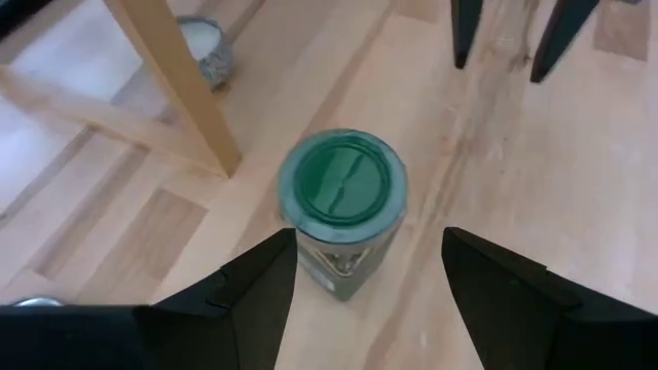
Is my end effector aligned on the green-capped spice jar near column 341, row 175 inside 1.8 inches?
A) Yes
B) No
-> A)
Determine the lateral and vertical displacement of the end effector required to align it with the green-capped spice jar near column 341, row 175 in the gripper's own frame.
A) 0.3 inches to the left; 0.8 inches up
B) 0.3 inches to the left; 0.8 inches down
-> A)
